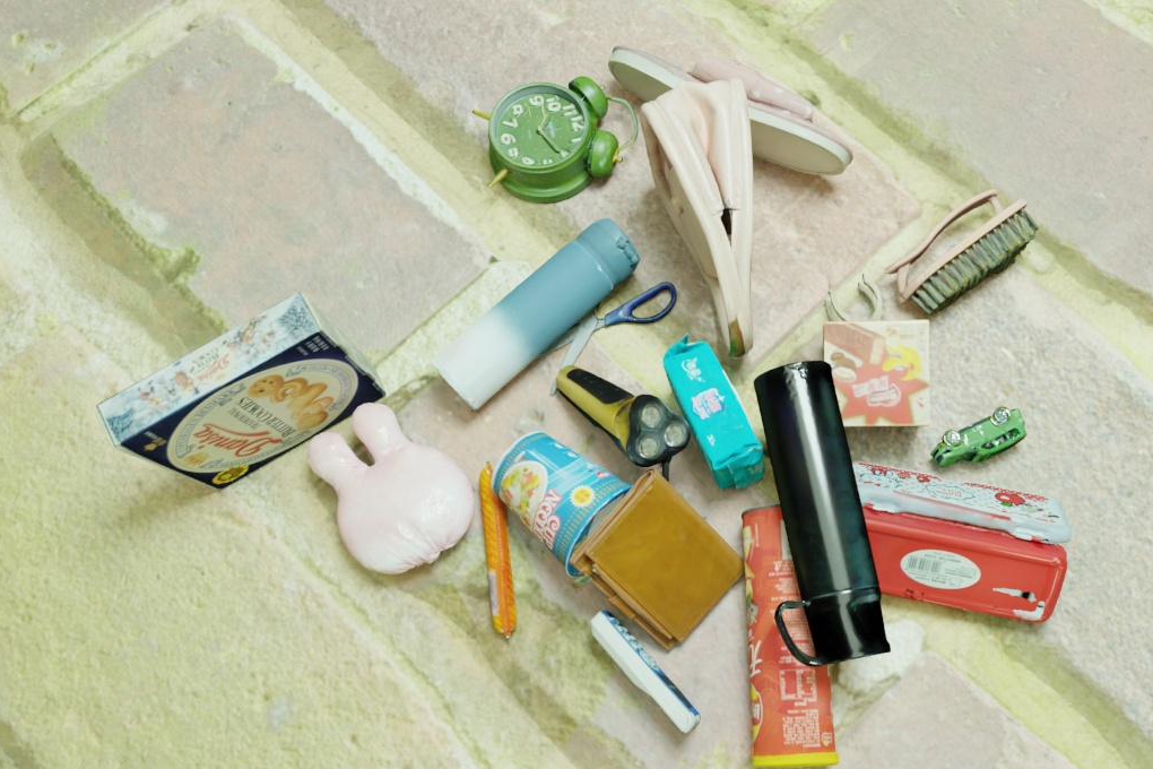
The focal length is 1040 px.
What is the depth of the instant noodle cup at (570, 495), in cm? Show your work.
Edges: (494, 467), (590, 525)
Physical size: about 9.9 cm
Apparent size = sqrt((590 - 494)^2 + (525 - 467)^2) = 112 px
Depth = focal length * physical size / apparent size = 1040 * 9.9 / 112 = 91.9 cm
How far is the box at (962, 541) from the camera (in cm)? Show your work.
Edges: (865, 524), (1067, 563)
Physical size: about 18.3 cm
Apparent size = sqrt((1067 - 865)^2 + (563 - 524)^2) = 206 px
Depth = focal length * physical size / apparent size = 1040 * 18.3 / 206 = 92.4 cm
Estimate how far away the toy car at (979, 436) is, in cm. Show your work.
Edges: (932, 460), (1023, 419)
Physical size: about 9.2 cm
Apparent size = sqrt((1023 - 932)^2 + (460 - 419)^2) = 100 px
Depth = focal length * physical size / apparent size = 1040 * 9.2 / 100 = 95.7 cm
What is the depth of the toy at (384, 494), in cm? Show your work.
Edges: (356, 407), (452, 548)
Physical size: about 15.3 cm
Apparent size = sqrt((452 - 356)^2 + (548 - 407)^2) = 171 px
Depth = focal length * physical size / apparent size = 1040 * 15.3 / 171 = 93.1 cm
